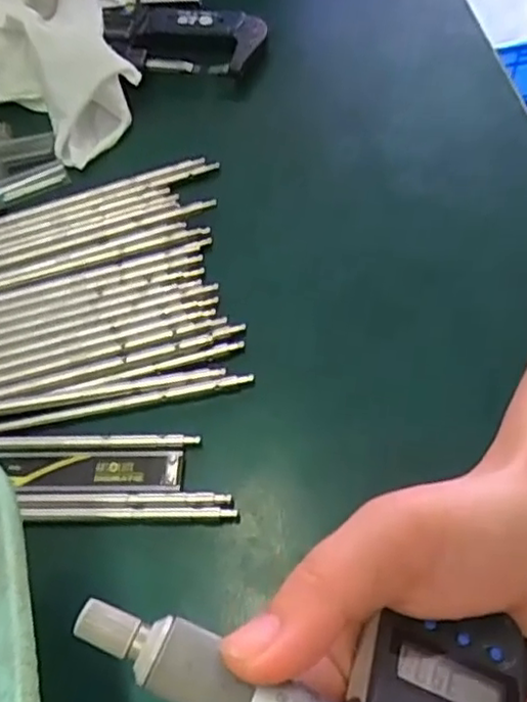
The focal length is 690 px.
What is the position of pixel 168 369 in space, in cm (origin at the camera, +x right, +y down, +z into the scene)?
(-4.0, 0.8, 29.1)

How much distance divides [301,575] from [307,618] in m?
0.012

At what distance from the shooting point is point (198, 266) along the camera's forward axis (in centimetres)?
31.6

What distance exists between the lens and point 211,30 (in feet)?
1.284

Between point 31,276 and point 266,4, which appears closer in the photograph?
point 31,276

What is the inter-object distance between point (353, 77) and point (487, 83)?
0.075m

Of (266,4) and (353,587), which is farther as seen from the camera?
(266,4)

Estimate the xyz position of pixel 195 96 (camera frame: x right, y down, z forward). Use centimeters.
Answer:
(-3.6, -13.6, 37.7)

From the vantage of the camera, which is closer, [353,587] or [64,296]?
[353,587]

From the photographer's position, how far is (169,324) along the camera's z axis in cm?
29.8

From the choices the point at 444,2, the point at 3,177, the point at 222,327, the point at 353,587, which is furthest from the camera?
the point at 444,2

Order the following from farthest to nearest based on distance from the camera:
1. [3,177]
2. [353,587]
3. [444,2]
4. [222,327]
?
[444,2] → [3,177] → [222,327] → [353,587]

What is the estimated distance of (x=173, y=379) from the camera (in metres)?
0.288

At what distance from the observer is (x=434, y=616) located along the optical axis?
6.81 inches

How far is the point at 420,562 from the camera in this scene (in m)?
0.167

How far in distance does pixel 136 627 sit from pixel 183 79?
29.9 centimetres

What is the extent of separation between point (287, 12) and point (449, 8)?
3.77 inches

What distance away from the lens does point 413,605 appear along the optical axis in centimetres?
17.1

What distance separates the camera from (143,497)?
262 mm

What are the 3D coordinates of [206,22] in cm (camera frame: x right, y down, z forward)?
(-3.2, -18.1, 39.1)

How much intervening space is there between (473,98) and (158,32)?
17.6cm

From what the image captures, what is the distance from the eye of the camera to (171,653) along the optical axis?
0.158 m

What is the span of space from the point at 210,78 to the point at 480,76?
143mm
